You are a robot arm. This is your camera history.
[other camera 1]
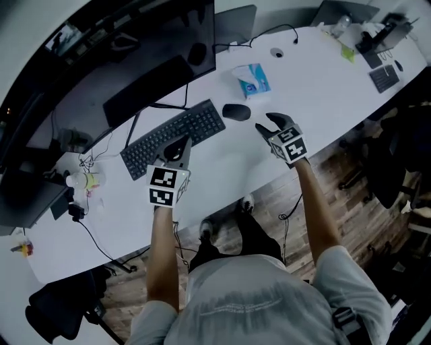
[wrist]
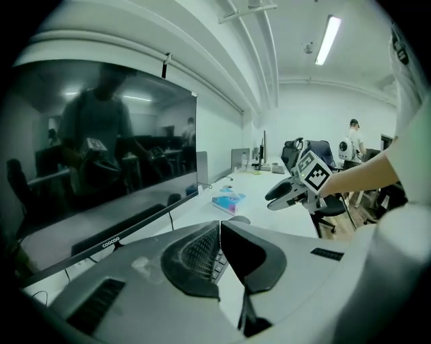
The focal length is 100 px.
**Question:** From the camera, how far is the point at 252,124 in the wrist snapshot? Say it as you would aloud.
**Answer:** One hundred ninety-eight centimetres.

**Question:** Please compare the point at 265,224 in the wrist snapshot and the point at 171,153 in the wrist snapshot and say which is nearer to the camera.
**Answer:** The point at 171,153 in the wrist snapshot.

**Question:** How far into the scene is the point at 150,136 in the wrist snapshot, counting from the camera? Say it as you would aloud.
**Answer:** Twenty centimetres.

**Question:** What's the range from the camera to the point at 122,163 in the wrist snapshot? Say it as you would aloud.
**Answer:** Sixteen centimetres.

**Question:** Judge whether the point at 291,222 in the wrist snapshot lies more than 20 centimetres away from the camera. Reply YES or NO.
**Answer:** YES.

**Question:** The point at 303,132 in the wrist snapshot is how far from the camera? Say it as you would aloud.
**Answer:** Two hundred seven centimetres.

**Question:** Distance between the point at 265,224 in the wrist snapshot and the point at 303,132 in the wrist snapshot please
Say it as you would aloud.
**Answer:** Two hundred ninety-six centimetres.

